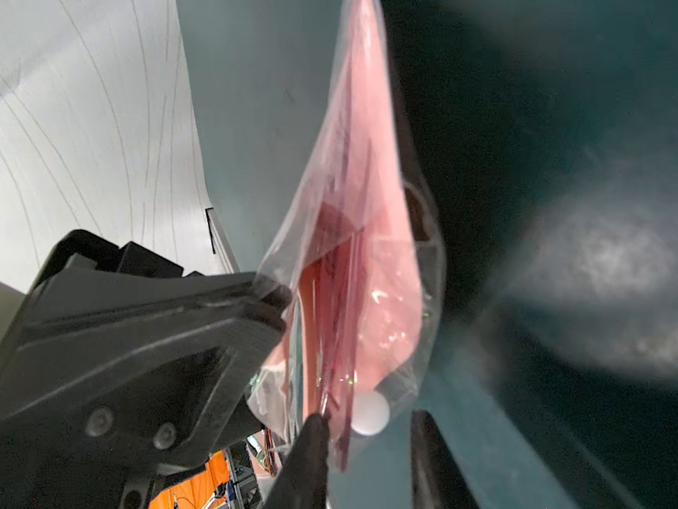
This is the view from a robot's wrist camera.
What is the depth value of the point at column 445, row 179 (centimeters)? 9.8cm
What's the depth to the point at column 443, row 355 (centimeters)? 11.8cm
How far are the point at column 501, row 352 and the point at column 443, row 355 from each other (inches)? 1.0in
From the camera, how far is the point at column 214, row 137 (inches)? 16.2in
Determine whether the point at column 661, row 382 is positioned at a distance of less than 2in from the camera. no
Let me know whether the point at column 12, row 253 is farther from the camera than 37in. no
